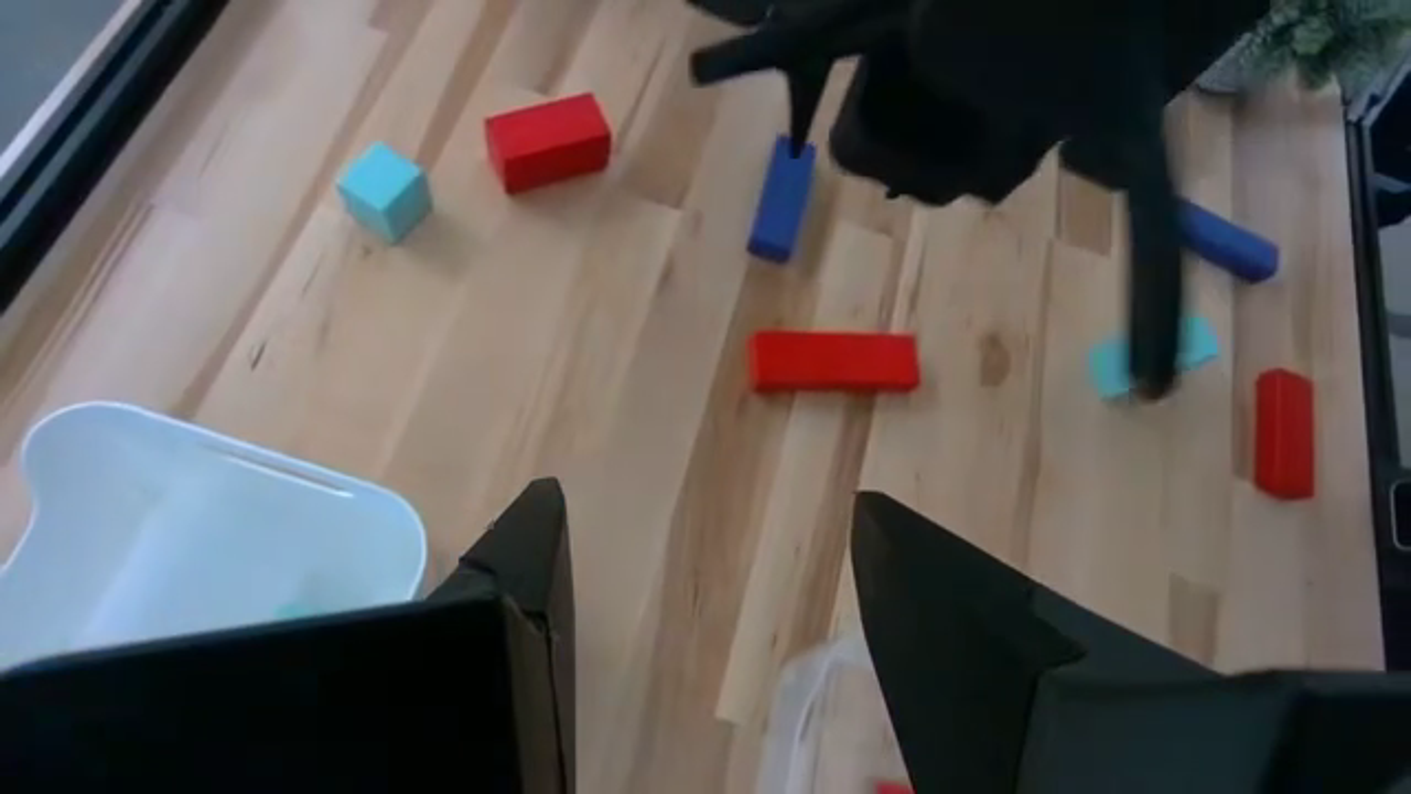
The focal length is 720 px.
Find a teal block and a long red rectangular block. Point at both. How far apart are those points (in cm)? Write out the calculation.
Teal block: at (384, 188), depth: about 34.1 cm
Long red rectangular block: at (1282, 387), depth: about 42.4 cm
Difference in the image plane: about 50.8 cm
Depth difference = 42.4 - 34.1 = 8.3 cm
Distance = sqrt(difference in the image plane^2 + depth difference^2) = sqrt(50.8^2 + 8.3^2) = 51.5 cm
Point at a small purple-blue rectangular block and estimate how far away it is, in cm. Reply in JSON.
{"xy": [781, 210], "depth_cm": 39.9}
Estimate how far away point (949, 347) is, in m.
0.406
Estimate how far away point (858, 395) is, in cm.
38.5
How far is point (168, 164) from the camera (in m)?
0.354
